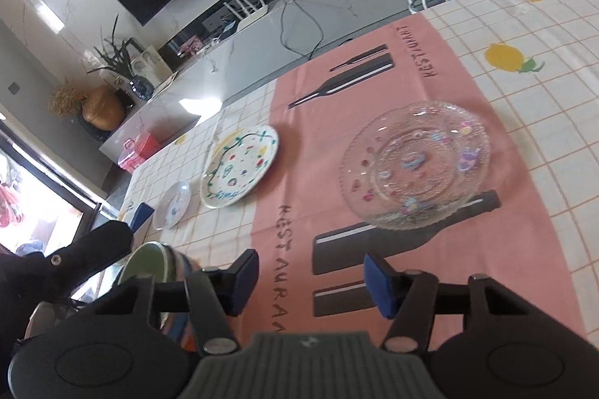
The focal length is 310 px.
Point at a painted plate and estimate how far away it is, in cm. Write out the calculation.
Position in the image: (240, 165)
Opposite edges: (200, 198), (274, 129)
Apparent span = √((274 - 200)² + (198 - 129)²) = 101 px
Actual span ≈ 14.6 cm
Distance from the camera = focal length · actual span / apparent span = 310 · 14.6 / 101 = 44.8 cm
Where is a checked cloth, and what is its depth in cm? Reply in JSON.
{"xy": [564, 91], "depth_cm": 22.2}
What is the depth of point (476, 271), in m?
0.20
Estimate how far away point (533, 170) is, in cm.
20.8
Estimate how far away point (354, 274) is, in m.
0.25
